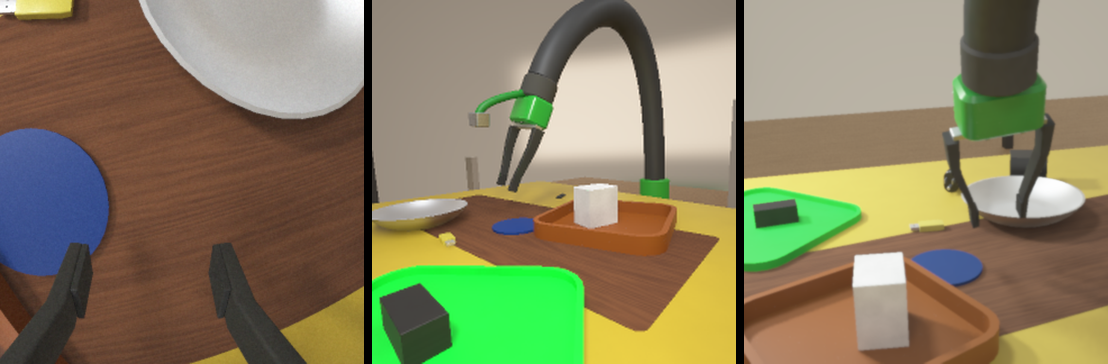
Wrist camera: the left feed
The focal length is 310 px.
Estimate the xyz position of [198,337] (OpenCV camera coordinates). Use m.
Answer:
(0.013, 0.108, 0.198)

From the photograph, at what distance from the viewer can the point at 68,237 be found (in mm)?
166

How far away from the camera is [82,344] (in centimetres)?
18.2

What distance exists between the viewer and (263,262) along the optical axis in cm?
20.0

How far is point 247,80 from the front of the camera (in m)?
0.165

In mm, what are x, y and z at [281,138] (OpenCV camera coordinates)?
(63, -26, 190)

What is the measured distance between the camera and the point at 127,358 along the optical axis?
7.48 inches

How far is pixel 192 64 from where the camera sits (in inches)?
5.61

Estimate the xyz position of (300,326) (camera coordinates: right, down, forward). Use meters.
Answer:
(0.094, 0.116, 0.218)

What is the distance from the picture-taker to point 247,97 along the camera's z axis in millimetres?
154

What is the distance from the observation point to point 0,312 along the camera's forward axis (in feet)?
0.470

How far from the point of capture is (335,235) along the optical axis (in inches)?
8.31
